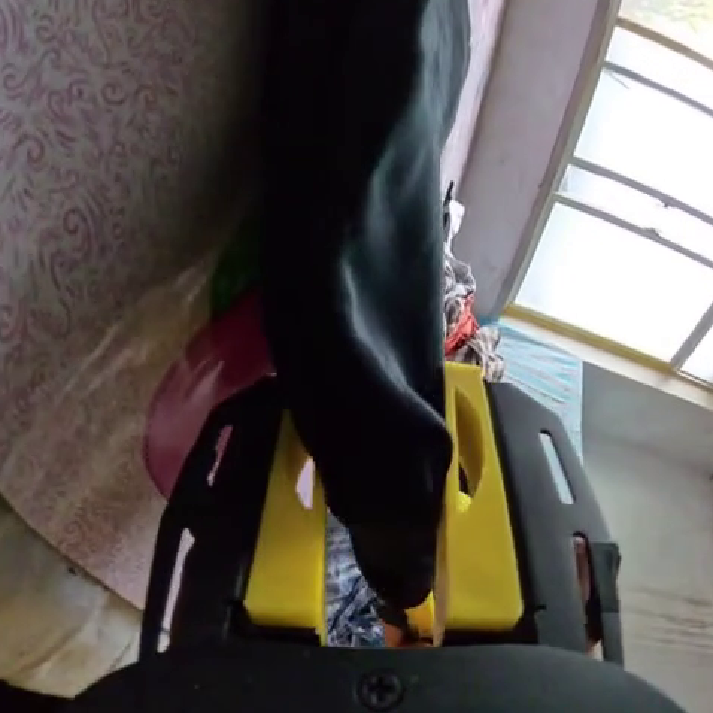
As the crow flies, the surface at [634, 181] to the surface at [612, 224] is 30 cm.
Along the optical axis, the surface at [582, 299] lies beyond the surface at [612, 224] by 39 cm.
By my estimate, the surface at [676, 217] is 196 cm from the camera.
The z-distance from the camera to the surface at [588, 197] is 215 cm.
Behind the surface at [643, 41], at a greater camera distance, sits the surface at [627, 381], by 103 cm.
